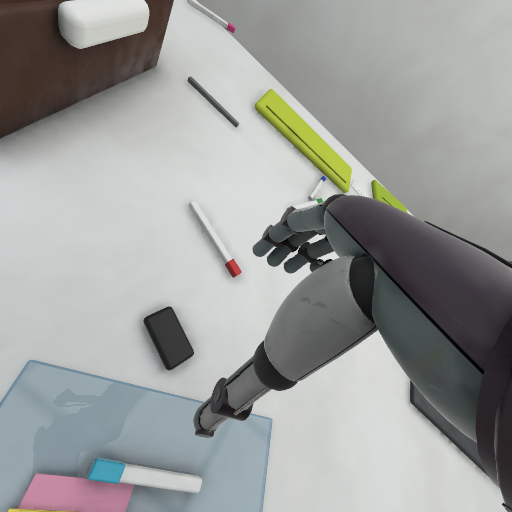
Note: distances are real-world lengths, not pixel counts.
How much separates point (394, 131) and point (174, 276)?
4.658ft

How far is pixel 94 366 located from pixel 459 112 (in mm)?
1624

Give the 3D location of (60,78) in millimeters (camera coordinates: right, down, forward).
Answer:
(-244, -221, 306)

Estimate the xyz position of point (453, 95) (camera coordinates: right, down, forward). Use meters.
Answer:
(0.888, -0.722, 1.104)

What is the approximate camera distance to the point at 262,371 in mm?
102

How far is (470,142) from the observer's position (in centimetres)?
121.4

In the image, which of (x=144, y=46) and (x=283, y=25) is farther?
(x=283, y=25)

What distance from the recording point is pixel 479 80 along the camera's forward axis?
3.430 ft

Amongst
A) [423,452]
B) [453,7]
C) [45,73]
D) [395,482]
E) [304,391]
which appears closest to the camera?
[45,73]

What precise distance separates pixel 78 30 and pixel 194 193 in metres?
0.22

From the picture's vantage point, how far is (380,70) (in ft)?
3.65

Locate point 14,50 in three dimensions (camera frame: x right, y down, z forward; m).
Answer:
(-0.234, -0.199, 0.238)

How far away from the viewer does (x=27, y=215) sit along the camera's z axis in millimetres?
271

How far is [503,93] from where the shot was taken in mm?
1054

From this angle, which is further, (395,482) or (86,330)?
(395,482)

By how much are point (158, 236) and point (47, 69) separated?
223 millimetres

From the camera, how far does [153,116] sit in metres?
0.44

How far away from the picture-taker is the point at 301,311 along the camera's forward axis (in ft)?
0.29

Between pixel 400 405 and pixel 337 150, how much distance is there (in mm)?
762

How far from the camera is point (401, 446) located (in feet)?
1.45

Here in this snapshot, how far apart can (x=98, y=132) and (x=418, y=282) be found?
44.9 centimetres

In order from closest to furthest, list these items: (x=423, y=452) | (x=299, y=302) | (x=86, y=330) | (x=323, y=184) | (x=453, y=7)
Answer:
(x=299, y=302) → (x=86, y=330) → (x=423, y=452) → (x=323, y=184) → (x=453, y=7)

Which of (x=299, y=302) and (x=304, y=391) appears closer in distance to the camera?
(x=299, y=302)
